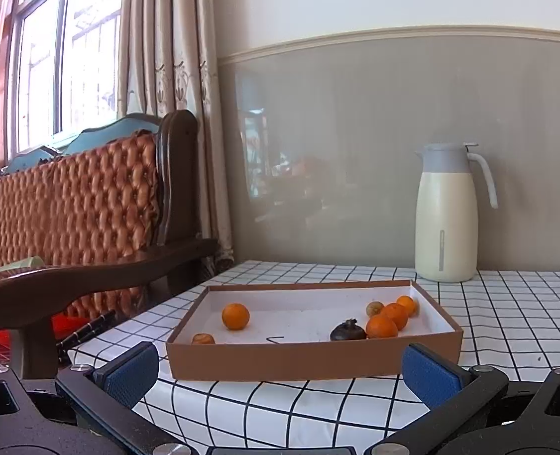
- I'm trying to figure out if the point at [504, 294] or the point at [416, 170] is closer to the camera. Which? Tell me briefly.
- That would be the point at [504, 294].
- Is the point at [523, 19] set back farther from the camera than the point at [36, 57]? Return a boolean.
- False
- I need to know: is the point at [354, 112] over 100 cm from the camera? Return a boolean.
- False
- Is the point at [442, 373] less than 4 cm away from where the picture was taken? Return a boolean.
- False
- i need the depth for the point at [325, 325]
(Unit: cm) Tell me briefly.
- I'd say 51.8 cm.
